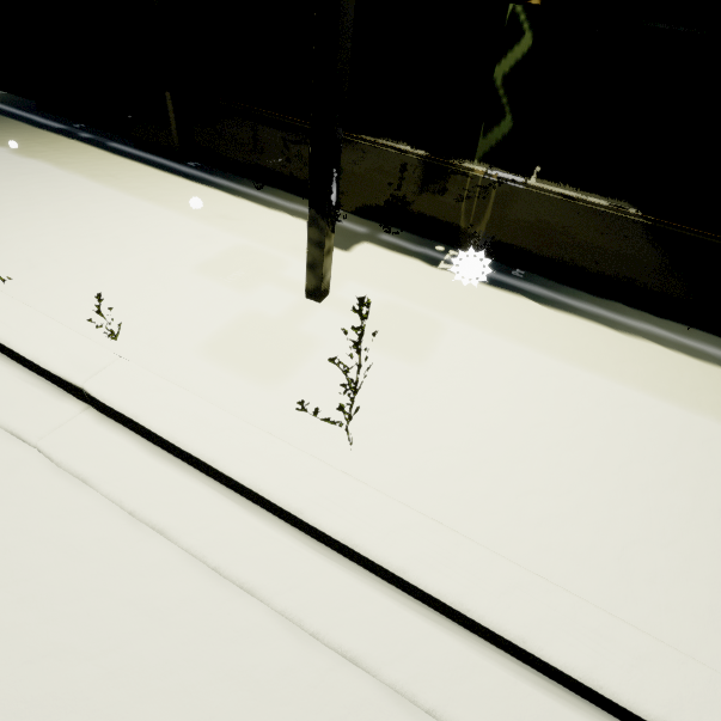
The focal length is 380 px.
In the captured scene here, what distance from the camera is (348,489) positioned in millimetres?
2321

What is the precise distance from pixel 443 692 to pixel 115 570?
1.82 meters

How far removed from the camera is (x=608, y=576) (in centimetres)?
217

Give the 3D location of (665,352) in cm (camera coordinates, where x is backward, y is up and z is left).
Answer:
(-385, 9, -307)

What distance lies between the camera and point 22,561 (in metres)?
2.09

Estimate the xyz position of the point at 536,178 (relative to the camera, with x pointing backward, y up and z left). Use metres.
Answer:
(-4.24, 2.02, -1.95)

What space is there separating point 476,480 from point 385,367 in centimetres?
113

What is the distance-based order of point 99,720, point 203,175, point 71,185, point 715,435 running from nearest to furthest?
point 99,720 < point 715,435 < point 71,185 < point 203,175

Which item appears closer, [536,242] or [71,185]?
[536,242]

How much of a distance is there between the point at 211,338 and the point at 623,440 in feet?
11.0

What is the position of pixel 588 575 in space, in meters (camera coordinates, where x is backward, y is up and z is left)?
(-2.16, -1.21, -1.28)

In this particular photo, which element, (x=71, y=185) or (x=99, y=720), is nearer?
(x=99, y=720)

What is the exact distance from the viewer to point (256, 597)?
2070mm

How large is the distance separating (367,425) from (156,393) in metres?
1.49

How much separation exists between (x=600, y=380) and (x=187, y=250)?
427 cm

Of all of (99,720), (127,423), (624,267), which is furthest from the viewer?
(624,267)

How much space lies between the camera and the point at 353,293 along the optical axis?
3.91 meters

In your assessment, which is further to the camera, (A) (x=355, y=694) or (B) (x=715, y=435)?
(B) (x=715, y=435)

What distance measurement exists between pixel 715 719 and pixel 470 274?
2.32 m

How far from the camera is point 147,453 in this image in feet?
8.42

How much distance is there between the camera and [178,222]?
14.7ft

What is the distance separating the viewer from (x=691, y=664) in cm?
190

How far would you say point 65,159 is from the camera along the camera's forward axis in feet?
17.8
